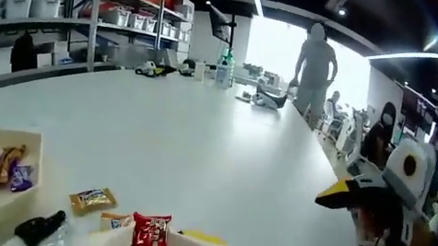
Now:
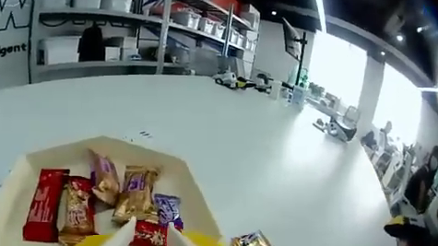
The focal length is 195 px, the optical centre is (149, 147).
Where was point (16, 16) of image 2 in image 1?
out of view
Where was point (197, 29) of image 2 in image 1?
[127, 26]
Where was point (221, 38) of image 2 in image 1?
[153, 32]
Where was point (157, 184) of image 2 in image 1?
[24, 159]
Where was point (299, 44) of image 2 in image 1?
[228, 28]
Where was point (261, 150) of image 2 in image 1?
[150, 123]
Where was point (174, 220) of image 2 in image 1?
[22, 182]
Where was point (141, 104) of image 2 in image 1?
[45, 101]
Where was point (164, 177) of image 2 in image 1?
[30, 153]
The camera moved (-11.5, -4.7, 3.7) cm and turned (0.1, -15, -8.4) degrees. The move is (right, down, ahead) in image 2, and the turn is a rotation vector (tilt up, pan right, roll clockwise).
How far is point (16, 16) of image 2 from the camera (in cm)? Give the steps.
Same point in image 1: out of view, so can't triangulate
Depth by eye ≈ 138.0 cm
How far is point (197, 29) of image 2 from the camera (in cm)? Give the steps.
Same point in image 1: (127, 26)
Lens distortion: too large to triangulate
Depth by eye ≈ 238.8 cm
